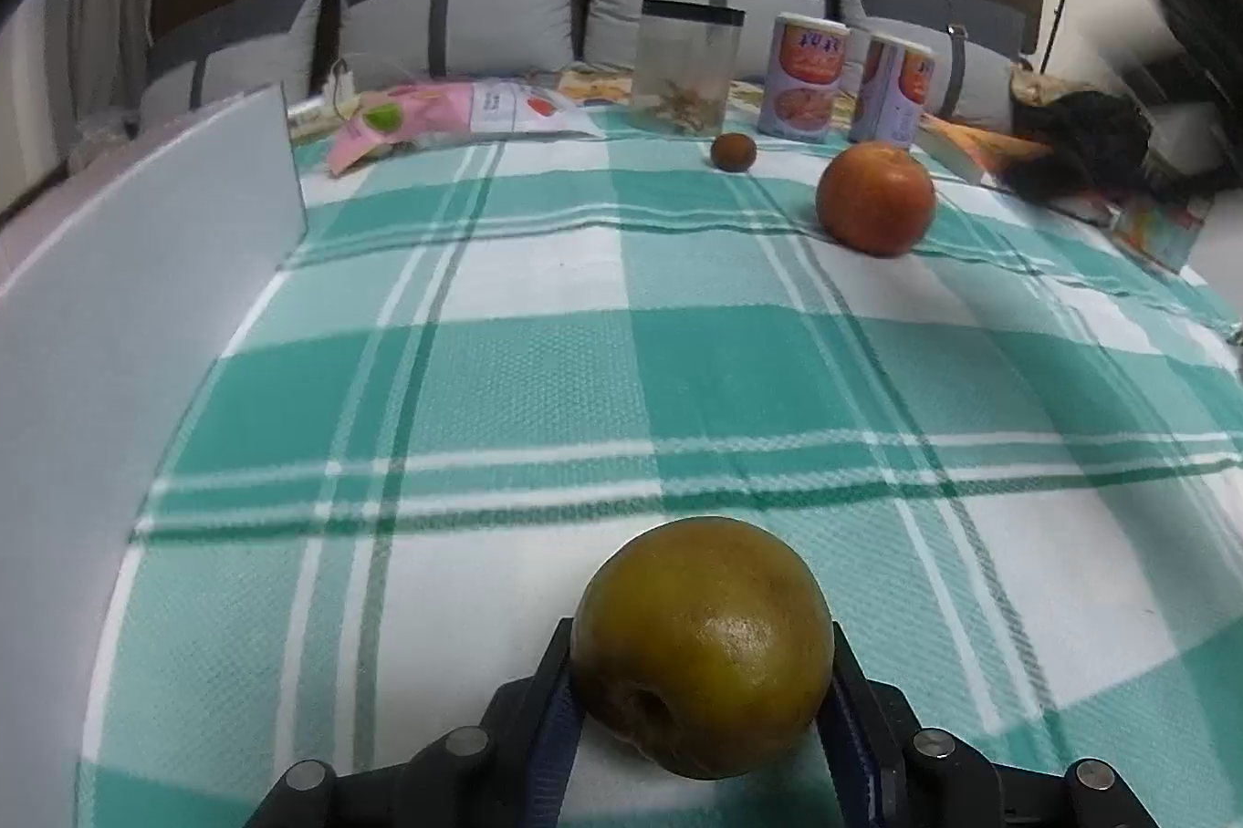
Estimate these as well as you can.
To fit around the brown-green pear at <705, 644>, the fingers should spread 4.6 cm.
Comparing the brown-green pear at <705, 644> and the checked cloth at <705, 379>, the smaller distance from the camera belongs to the brown-green pear.
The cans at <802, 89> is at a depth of 38.0 cm.
